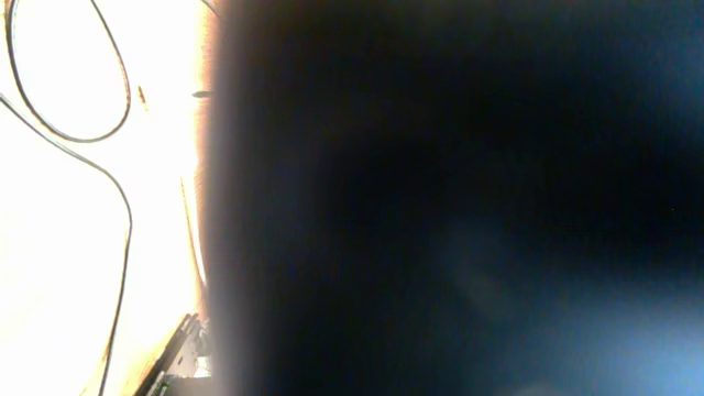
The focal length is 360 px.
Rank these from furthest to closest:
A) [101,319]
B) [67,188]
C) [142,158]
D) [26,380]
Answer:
[142,158] → [101,319] → [67,188] → [26,380]

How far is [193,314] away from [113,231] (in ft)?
0.80

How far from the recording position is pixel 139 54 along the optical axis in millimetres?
498

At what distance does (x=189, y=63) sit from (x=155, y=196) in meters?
0.28

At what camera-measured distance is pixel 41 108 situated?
33.9 cm

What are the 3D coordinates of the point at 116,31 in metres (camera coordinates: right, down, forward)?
(-0.304, -0.215, 0.453)

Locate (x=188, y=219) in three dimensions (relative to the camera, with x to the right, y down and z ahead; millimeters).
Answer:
(-286, 35, 619)

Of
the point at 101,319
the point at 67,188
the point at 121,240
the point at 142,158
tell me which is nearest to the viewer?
the point at 67,188

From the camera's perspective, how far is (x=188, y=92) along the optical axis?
642mm

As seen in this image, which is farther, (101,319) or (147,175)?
(147,175)

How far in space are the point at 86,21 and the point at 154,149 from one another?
17.8 cm

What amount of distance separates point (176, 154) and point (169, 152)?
0.02 metres

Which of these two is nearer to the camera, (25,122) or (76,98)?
(25,122)

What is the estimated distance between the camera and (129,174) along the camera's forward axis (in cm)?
46.6

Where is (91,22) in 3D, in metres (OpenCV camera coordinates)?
(-0.303, -0.205, 0.410)

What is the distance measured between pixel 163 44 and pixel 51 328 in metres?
0.43

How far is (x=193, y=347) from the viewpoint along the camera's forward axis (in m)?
0.56

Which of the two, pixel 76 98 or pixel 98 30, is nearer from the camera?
pixel 76 98

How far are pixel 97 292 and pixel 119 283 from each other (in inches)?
1.48

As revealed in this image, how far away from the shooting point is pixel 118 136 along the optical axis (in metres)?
0.45

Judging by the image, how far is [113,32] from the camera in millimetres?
448

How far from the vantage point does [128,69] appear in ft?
1.55

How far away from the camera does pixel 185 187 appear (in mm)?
615
